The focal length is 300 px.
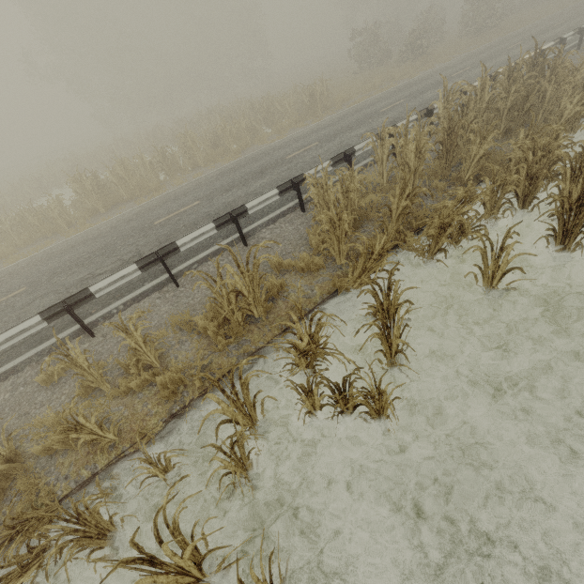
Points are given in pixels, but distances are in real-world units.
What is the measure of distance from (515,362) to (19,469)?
729 cm

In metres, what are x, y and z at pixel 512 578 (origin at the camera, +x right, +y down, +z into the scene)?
(2.16, 2.81, 2.95)

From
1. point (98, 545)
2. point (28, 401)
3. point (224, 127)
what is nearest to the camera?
point (98, 545)

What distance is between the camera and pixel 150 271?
306 inches

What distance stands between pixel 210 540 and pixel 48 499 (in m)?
2.34

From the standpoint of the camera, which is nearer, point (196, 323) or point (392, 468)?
point (392, 468)

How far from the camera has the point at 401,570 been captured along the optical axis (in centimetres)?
318

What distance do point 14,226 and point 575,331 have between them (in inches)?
799

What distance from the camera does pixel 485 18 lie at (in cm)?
2660

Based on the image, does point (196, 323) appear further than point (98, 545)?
Yes

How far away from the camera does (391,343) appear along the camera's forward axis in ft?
14.1

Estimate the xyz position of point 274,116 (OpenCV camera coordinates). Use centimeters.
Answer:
(-115, -1162, 1991)

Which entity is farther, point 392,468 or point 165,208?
point 165,208

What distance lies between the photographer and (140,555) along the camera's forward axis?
3.89 metres

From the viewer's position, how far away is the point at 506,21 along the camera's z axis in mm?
27721

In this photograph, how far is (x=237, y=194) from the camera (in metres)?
10.4

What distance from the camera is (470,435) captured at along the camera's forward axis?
3.98 m

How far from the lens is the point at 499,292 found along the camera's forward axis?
514 centimetres

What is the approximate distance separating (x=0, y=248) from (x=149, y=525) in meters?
14.1

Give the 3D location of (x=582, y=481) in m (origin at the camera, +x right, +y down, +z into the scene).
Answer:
(3.25, 2.11, 3.36)

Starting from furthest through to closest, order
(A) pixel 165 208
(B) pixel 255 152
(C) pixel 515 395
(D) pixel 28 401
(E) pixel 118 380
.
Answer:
(B) pixel 255 152 > (A) pixel 165 208 > (D) pixel 28 401 > (E) pixel 118 380 > (C) pixel 515 395
